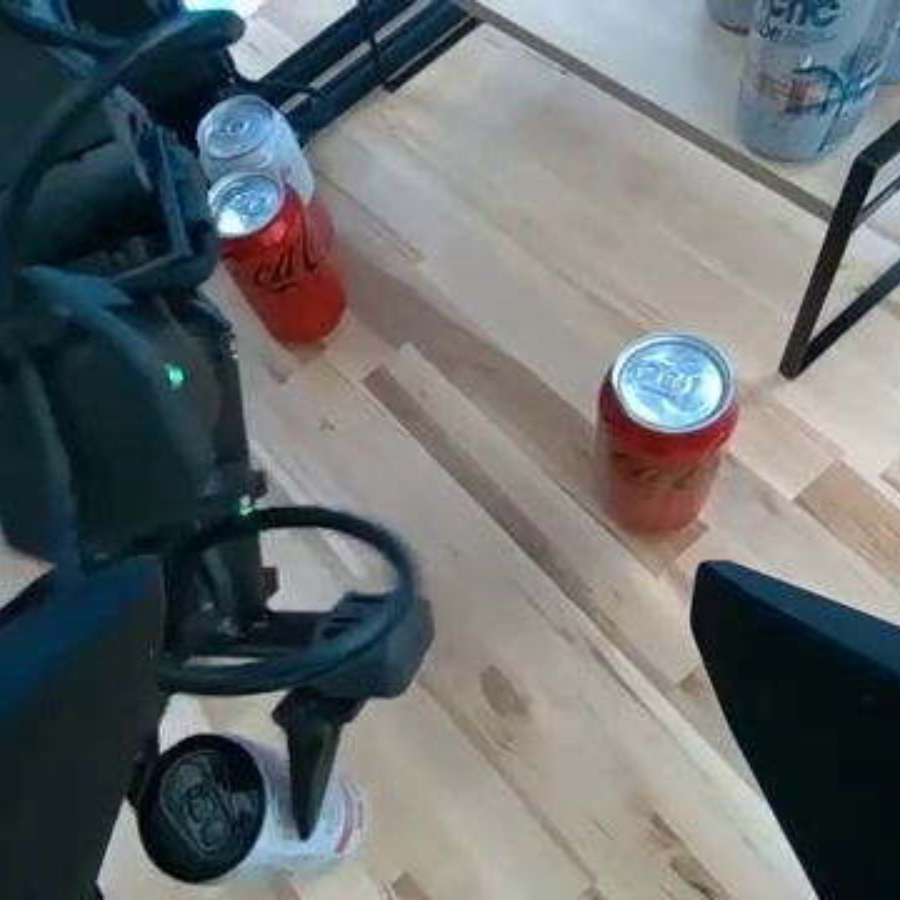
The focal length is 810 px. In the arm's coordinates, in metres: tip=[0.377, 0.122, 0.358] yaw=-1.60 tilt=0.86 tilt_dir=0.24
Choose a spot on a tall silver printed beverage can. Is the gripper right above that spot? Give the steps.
Tall silver printed beverage can: pixel (821, 38)
Going straight down, the gripper lands at: (600, 780)
Gap right in the picture ≈ 0.129 m
Gap up in the picture ≈ 0.258 m
Picture right, in the arm's axes = (cos(yaw), sin(yaw)) = (cos(-1.60), sin(-1.60)) = (-0.029, -1.000)
Picture up, in the arm's axes = (-sin(yaw), cos(yaw)) = (1.000, -0.029)
Move = gap right · picture right + gap up · picture up = 0.129 · (-0.029, -1.000) + 0.258 · (1.000, -0.029) = (0.254, -0.136) m
New position = tip + move = (0.377, 0.122) + (0.254, -0.136) = (0.631, -0.014) m
Length of the move = √(0.254² + (-0.136)²) = 0.288 m
Lined up (within 0.02 m)? 0.288 ≥ 0.02, so no
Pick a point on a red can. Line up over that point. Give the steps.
Red can: pixel (666, 403)
Going straight down, the gripper lands at: (600, 780)
Gap right in the picture ≈ 0.054 m
Gap up in the picture ≈ 0.152 m
Picture right, in the arm's axes = (cos(yaw), sin(yaw)) = (cos(-1.60), sin(-1.60)) = (-0.029, -1.000)
Picture up, in the arm's axes = (-sin(yaw), cos(yaw)) = (1.000, -0.029)
Move = gap right · picture right + gap up · picture up = 0.054 · (-0.029, -1.000) + 0.152 · (1.000, -0.029) = (0.150, -0.058) m
New position = tip + move = (0.377, 0.122) + (0.150, -0.058) = (0.527, 0.064) m
Length of the move = √(0.150² + (-0.058)²) = 0.161 m
Lined up before the move (within 0.02 m)? 0.161 ≥ 0.02, so no
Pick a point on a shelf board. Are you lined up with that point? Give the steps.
Shelf board: pixel (643, 48)
Going straight down, the gripper lands at: (600, 780)
Gap right in the picture ≈ 0.074 m
Gap up in the picture ≈ 0.358 m
Picture right, in the arm's axes = (cos(yaw), sin(yaw)) = (cos(-1.60), sin(-1.60)) = (-0.029, -1.000)
Picture up, in the arm's axes = (-sin(yaw), cos(yaw)) = (1.000, -0.029)
Move = gap right · picture right + gap up · picture up = 0.074 · (-0.029, -1.000) + 0.358 · (1.000, -0.029) = (0.356, -0.084) m
New position = tip + move = (0.377, 0.122) + (0.356, -0.084) = (0.733, 0.038) m
Length of the move = √(0.356² + (-0.084)²) = 0.366 m
Lined up (within 0.02 m)? 0.366 ≥ 0.02, so no
